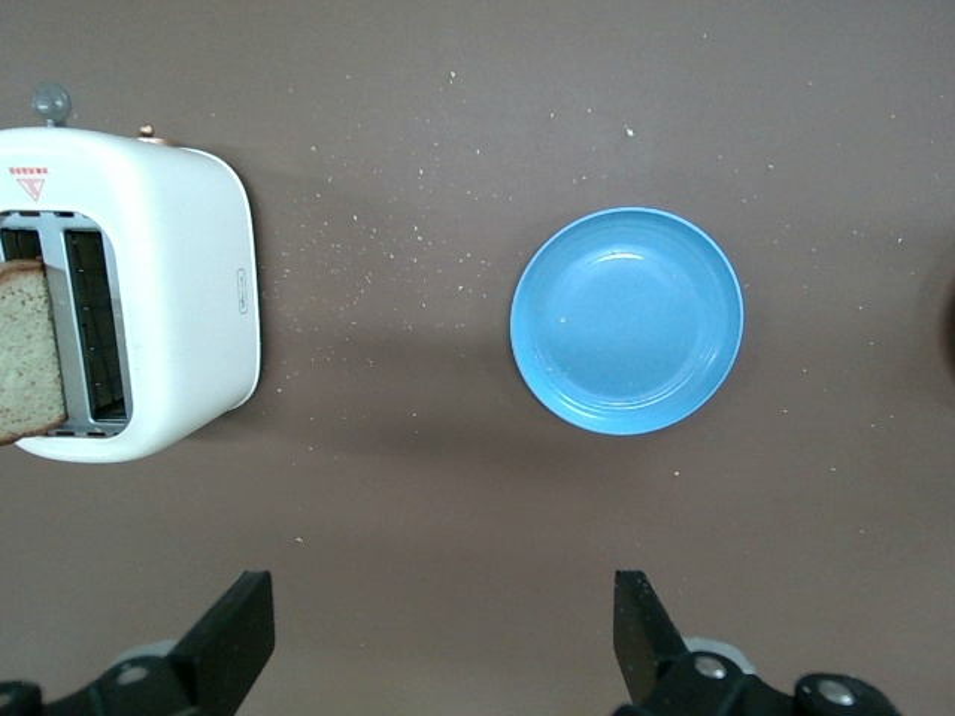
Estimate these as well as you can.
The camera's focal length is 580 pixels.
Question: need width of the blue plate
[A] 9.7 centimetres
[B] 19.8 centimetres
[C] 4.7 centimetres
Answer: [B] 19.8 centimetres

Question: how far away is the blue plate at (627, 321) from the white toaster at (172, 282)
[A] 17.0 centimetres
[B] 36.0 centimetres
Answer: [B] 36.0 centimetres

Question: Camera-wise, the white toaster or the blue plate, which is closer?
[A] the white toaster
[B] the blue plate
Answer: [A] the white toaster

